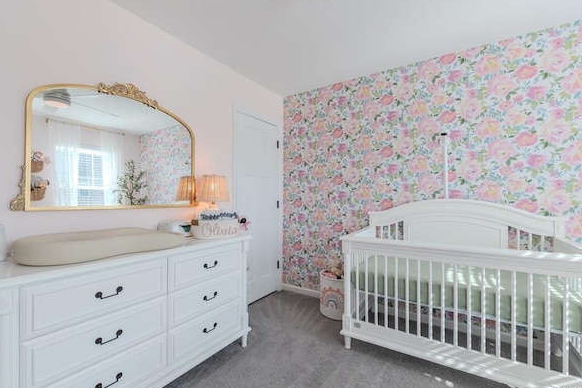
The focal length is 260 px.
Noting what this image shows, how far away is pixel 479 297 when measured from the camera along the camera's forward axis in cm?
157

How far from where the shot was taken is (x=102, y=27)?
5.28 ft

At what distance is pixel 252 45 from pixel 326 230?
76.3 inches

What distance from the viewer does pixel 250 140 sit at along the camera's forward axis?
2.77 m

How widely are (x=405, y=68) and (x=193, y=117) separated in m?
2.00

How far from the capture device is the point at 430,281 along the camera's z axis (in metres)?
1.69

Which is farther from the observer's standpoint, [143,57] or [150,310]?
[143,57]

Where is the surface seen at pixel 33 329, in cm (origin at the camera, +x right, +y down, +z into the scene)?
(-102, 53, 104)

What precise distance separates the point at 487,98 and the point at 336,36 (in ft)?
4.42

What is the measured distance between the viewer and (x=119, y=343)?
4.24 ft

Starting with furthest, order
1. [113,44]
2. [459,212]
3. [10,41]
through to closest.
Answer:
1. [459,212]
2. [113,44]
3. [10,41]

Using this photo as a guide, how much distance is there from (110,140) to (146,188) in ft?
1.22

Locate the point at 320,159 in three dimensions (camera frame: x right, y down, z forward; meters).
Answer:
(0.34, -0.39, 2.94)

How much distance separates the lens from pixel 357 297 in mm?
1981

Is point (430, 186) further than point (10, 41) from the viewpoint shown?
Yes

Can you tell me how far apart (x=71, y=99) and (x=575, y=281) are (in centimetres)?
334

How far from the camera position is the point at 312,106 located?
9.86ft

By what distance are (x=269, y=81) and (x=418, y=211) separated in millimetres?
1986

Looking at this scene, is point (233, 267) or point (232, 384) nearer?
point (232, 384)

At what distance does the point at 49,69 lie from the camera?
141 centimetres

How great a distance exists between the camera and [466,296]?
162 centimetres

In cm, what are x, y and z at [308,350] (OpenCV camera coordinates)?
(13, 117, 196)

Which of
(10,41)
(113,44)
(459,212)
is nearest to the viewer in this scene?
(10,41)
